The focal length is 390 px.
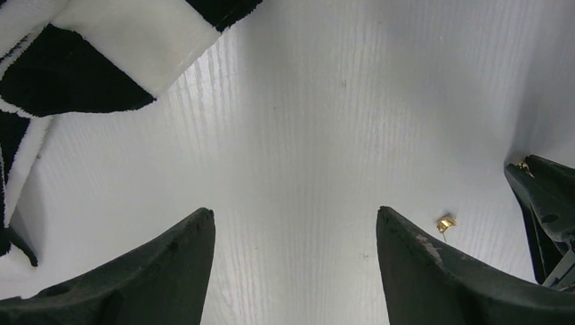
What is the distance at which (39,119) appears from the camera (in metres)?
0.22

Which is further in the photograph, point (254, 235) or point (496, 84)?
point (254, 235)

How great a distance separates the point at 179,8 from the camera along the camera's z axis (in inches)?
7.71

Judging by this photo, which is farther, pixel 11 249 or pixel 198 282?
pixel 11 249

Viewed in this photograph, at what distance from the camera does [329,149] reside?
0.25 m

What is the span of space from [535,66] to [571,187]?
0.246 ft

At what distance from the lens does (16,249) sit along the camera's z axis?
0.25m

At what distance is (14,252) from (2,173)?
0.06 metres

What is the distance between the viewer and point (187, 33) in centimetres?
20.2

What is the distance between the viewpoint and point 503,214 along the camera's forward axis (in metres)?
0.28

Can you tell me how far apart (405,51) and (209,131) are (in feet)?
0.41

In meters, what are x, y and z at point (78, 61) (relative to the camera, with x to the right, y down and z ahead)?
(-0.105, -0.051, 0.197)

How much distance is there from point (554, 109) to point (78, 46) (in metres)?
0.28

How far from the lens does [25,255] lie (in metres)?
0.26

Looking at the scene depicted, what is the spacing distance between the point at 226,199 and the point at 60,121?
0.367ft

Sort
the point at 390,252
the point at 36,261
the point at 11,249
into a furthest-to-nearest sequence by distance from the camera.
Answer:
the point at 36,261, the point at 11,249, the point at 390,252

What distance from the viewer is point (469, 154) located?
254mm

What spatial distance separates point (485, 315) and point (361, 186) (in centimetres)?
20.5

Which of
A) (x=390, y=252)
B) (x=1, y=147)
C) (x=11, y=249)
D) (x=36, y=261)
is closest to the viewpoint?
(x=390, y=252)

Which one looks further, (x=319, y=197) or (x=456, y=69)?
(x=319, y=197)

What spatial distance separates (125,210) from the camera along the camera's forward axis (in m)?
0.27

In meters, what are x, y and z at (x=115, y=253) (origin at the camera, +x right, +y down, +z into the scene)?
(-0.127, 0.067, 0.286)

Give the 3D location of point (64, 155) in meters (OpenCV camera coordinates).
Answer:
(-0.140, -0.004, 0.245)
